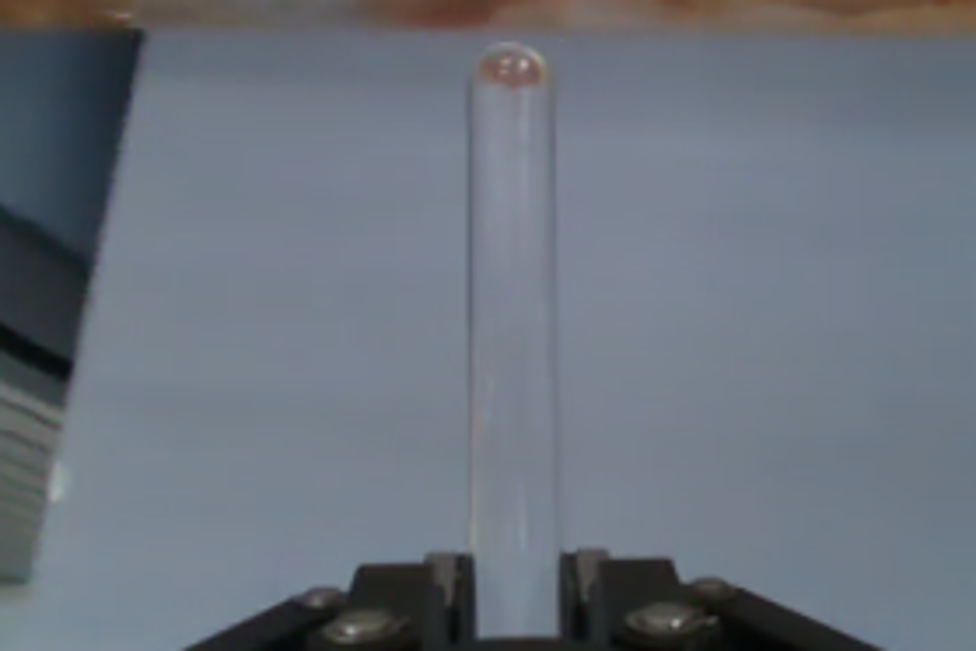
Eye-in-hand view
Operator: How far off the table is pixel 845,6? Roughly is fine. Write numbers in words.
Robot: zero centimetres
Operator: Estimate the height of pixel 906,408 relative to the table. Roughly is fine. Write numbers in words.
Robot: nine centimetres
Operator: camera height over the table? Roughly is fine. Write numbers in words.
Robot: twenty-five centimetres
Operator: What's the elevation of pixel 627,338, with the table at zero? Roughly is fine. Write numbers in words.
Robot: seven centimetres
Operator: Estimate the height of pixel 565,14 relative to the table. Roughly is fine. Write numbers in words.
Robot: zero centimetres
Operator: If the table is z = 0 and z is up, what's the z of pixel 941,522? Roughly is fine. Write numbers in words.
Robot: thirteen centimetres
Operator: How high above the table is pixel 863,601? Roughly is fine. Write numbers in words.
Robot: seventeen centimetres
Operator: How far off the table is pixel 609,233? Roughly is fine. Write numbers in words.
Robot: two centimetres
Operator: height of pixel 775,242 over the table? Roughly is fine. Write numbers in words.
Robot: two centimetres
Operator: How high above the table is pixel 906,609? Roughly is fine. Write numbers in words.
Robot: seventeen centimetres
